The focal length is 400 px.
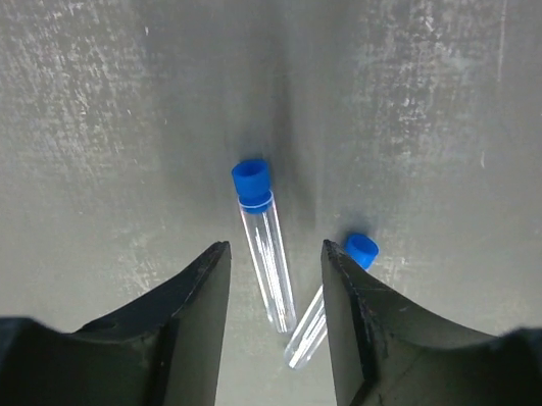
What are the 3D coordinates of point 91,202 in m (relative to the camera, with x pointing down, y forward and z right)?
(0.000, 0.155, -0.070)

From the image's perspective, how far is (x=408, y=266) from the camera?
17.4 centimetres

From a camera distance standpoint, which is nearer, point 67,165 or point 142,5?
point 142,5

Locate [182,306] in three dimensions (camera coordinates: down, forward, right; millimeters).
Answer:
(22, 86, -19)

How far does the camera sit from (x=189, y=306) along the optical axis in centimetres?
8.6

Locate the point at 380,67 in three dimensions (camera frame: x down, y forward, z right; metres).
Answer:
(-0.043, 0.125, 0.035)

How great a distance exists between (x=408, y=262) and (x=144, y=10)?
0.456 ft

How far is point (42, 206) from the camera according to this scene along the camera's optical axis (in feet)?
0.513

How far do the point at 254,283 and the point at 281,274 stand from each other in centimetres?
1.3

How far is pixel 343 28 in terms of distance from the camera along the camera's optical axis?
0.119m

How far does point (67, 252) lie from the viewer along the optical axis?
0.558ft

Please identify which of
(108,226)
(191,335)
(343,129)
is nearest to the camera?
(191,335)

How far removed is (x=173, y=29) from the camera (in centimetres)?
11.9

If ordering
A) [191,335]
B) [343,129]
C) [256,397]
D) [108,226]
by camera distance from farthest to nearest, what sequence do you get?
[256,397] > [108,226] > [343,129] > [191,335]

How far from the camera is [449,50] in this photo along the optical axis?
122 mm

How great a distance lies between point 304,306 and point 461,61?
12.0 cm

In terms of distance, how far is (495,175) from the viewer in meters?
0.148

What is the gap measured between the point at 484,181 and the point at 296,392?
157 millimetres

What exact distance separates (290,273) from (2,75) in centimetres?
12.9

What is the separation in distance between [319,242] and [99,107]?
0.319 feet

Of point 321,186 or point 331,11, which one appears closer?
point 331,11

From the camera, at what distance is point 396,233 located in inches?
6.42

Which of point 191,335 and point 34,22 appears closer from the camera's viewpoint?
point 191,335
